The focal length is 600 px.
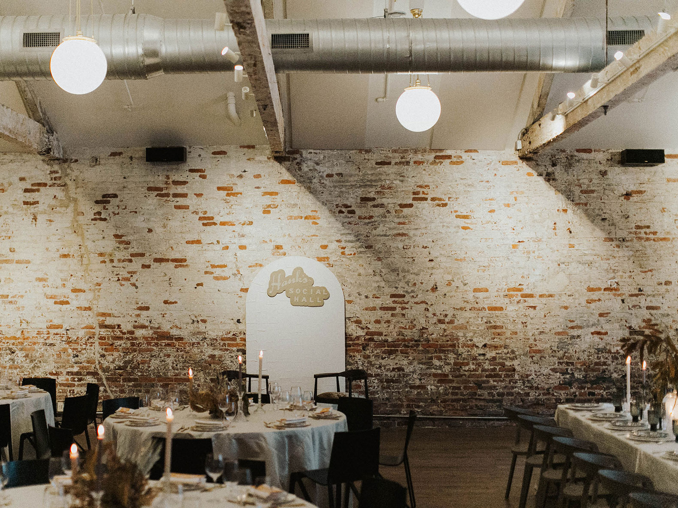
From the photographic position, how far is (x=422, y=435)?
274 inches

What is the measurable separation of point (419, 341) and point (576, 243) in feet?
7.57

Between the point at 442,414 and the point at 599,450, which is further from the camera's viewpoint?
the point at 442,414

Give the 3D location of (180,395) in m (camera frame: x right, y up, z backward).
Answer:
(-1.19, -1.06, -4.48)

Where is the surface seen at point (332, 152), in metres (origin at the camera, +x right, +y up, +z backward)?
(-0.08, 1.28, -7.53)

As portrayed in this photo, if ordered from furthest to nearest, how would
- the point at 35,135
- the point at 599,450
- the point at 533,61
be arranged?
the point at 35,135, the point at 533,61, the point at 599,450

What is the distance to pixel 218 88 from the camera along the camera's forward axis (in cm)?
668

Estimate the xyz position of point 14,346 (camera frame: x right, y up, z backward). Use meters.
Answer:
(-4.02, -1.15, -7.40)

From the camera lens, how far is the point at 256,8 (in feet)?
12.9

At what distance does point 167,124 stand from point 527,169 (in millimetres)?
4479

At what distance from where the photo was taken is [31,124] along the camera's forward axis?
6812 millimetres

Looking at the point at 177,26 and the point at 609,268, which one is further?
the point at 609,268

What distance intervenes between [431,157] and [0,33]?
15.7ft

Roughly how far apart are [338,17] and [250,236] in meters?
2.82

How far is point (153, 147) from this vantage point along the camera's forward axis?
7.44 meters

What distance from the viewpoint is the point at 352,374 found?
6.75m

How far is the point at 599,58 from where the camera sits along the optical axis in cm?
501

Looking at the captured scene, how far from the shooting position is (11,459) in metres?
5.04

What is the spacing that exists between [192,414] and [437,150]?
4.62 m

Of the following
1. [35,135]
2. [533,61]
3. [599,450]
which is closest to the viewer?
[599,450]

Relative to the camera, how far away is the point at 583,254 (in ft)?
24.4

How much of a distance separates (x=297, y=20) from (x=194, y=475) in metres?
3.71

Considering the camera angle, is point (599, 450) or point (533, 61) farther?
point (533, 61)
